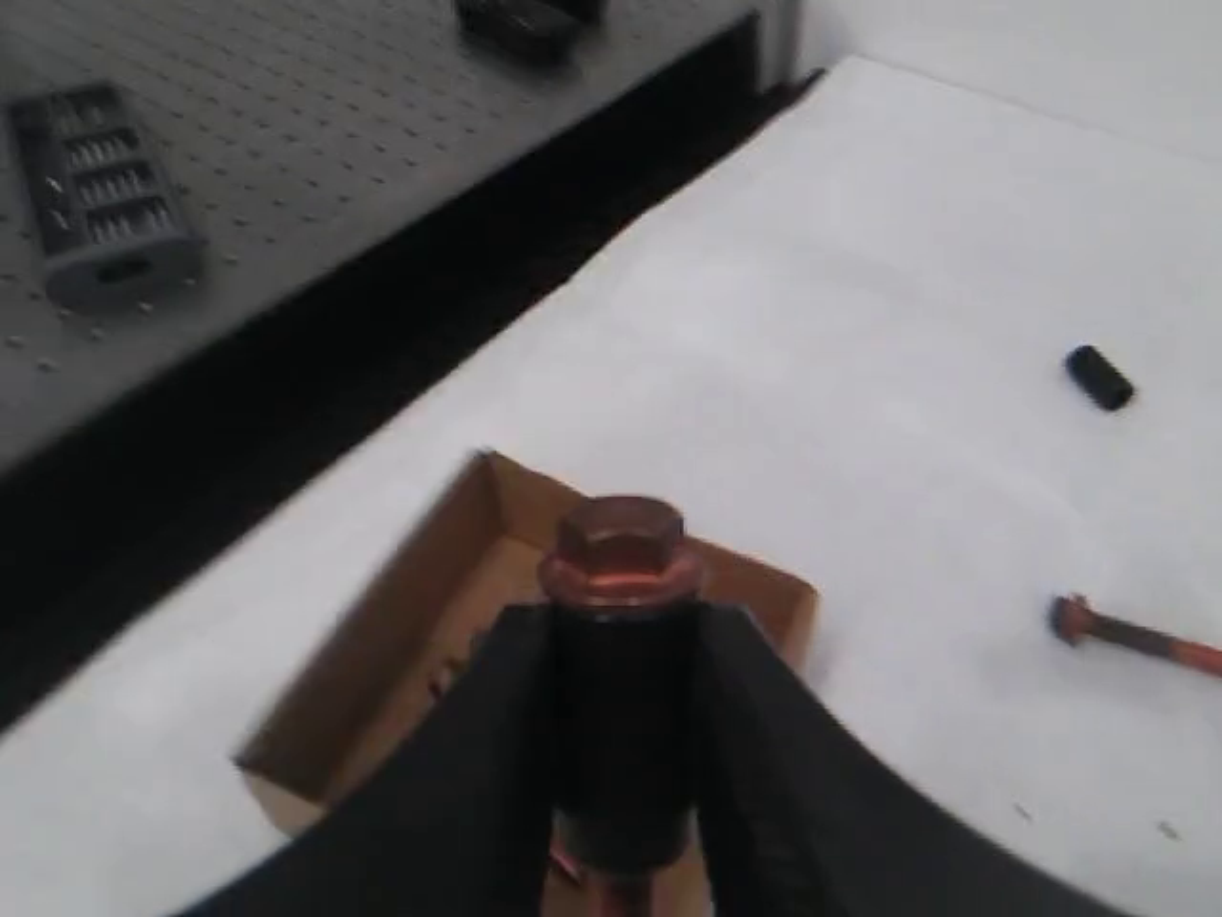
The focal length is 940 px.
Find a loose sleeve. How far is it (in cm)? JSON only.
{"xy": [1098, 375], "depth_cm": 49.0}
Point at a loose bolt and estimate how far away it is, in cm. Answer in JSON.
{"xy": [1131, 637], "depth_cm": 38.8}
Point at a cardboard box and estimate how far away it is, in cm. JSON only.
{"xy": [392, 660], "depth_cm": 36.9}
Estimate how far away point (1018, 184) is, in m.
0.644
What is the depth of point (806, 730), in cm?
8.5
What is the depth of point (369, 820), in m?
0.072
